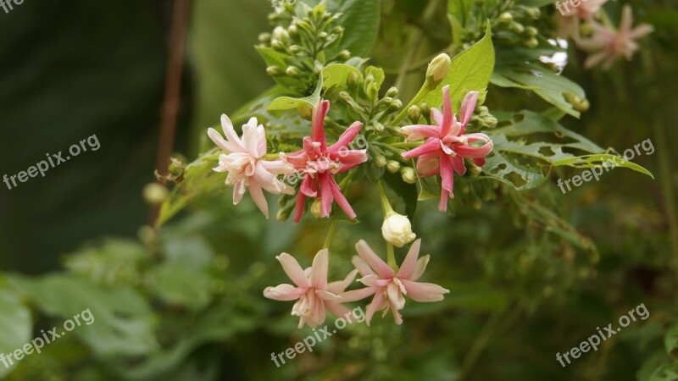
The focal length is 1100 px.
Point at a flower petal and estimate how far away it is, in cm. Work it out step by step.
Pixel: (424, 290)
Opposite edges: (400, 280), (448, 292)
Size in pixels = √((448 − 400)² + (292 − 280)²) = 49 px
Physical size ≈ 1.8 cm
Distance from the camera = focal length × physical size ÷ size in pixels = 1100 × 1.8 ÷ 49 = 40.4 cm
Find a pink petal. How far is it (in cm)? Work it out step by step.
Pixel: (319, 124)
Opposite edges: (320, 149), (321, 101)
Size in pixels = √((321 − 320)² + (149 − 101)²) = 48 px
Physical size ≈ 1.6 cm
Distance from the camera = focal length × physical size ÷ size in pixels = 1100 × 1.6 ÷ 48 = 36.7 cm
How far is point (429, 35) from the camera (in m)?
0.507
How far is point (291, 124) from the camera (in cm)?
42.4
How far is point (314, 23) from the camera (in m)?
0.407
